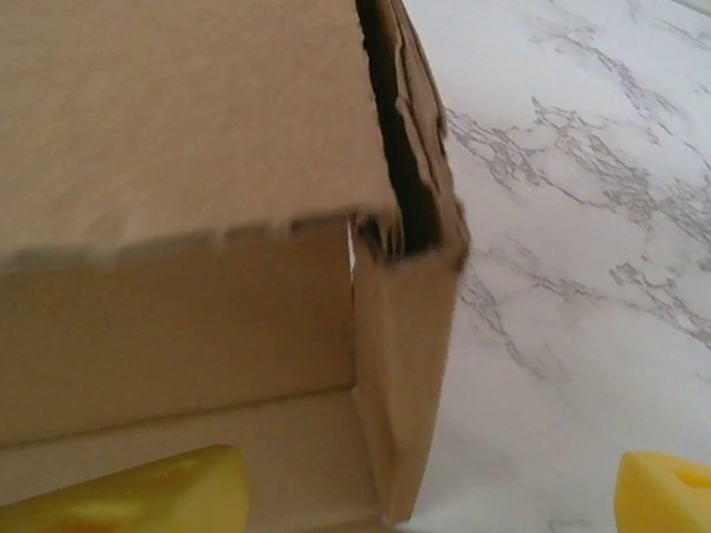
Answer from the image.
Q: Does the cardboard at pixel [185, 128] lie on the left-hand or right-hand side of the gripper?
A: I'm going with left.
